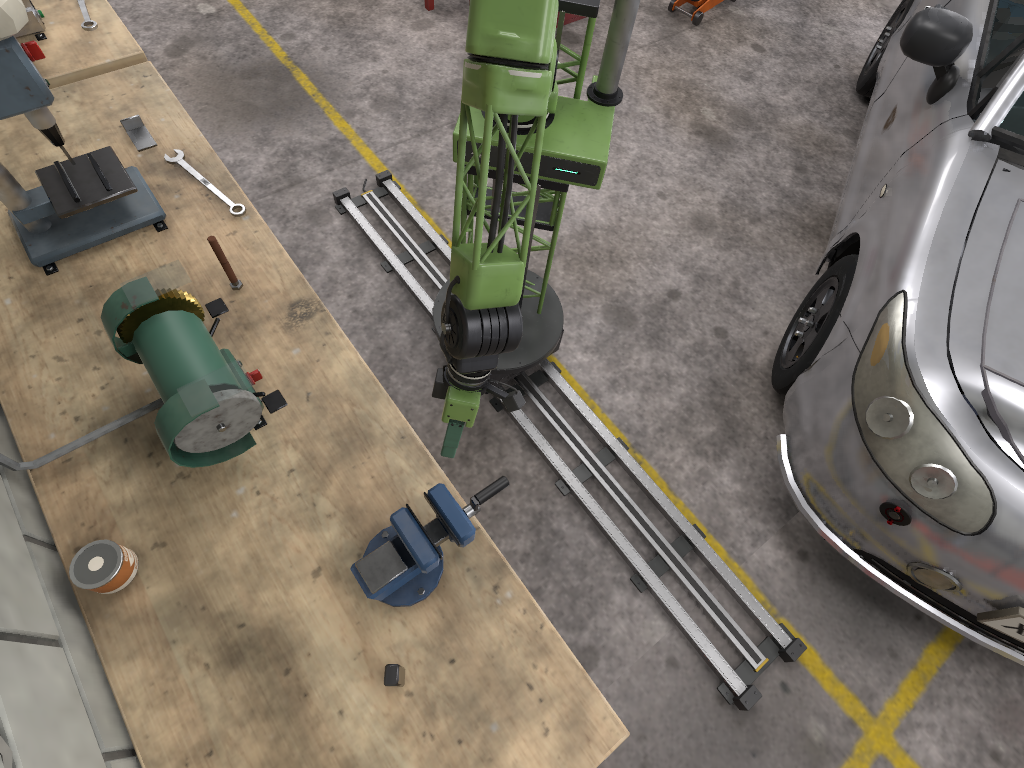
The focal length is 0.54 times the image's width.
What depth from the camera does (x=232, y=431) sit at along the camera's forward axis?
3.391 feet

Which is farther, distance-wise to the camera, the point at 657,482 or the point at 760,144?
the point at 760,144

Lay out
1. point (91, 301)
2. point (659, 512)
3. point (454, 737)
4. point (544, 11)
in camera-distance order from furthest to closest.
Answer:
point (659, 512)
point (91, 301)
point (454, 737)
point (544, 11)

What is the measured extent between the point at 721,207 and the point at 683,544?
69.47 inches

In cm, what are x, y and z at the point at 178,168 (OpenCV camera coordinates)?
(-88.2, -57.0, 149.2)

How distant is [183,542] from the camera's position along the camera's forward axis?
1041mm

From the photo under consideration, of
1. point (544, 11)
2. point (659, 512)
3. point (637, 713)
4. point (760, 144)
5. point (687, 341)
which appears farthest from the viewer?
point (760, 144)

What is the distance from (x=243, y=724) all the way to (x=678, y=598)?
143.1cm

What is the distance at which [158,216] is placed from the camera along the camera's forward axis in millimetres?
1380

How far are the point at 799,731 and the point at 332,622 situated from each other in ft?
5.17

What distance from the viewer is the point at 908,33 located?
1877 millimetres

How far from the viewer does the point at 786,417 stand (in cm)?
201.2

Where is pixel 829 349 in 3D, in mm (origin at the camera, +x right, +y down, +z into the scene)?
(1019, -111, 1810)

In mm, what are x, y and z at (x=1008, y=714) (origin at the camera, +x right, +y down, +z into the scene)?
(1612, 1073, 1831)

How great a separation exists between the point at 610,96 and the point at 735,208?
70.23 inches

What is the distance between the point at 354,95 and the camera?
10.013 ft

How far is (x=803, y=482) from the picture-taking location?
6.047ft

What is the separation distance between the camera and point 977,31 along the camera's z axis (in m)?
2.00

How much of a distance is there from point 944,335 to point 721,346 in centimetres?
98.8

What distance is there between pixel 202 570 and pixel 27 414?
0.51 m

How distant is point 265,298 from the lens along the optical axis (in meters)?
1.32

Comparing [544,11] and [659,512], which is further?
[659,512]

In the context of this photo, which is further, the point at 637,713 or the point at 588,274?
the point at 588,274
